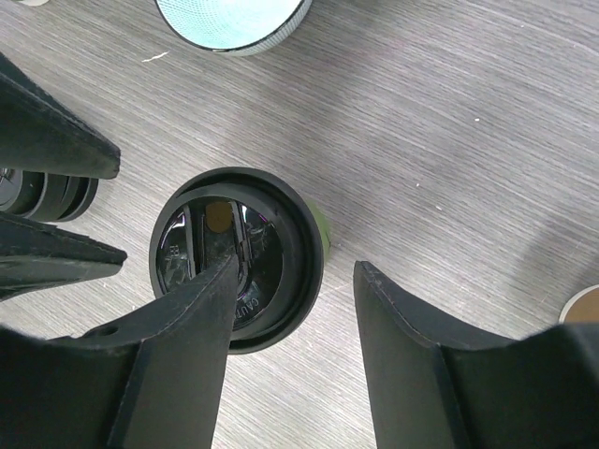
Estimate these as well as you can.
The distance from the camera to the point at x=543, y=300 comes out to 24.3 centimeters.
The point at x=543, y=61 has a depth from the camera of 23.5 centimeters.
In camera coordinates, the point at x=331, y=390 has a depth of 28.2 centimeters.
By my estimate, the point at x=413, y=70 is 25.5 centimeters from the camera.
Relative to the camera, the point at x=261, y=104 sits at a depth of 28.3 centimeters.
